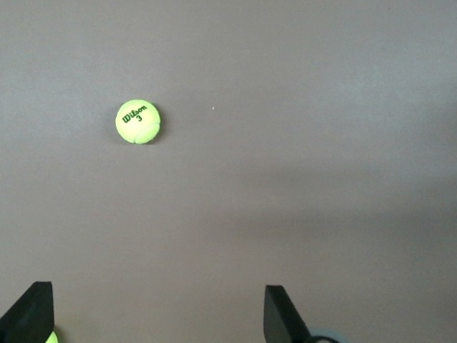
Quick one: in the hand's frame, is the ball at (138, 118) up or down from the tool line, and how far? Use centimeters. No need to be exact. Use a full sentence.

For the arm to point straight at the ball at (138, 118), its up/down shift in the gripper's frame is 10 centimeters up.

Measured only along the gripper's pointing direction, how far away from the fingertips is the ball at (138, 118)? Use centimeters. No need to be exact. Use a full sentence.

The ball at (138, 118) lies ahead of the gripper tips, along the gripper axis, by 38 centimeters.

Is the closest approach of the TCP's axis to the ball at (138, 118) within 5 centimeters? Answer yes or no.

no

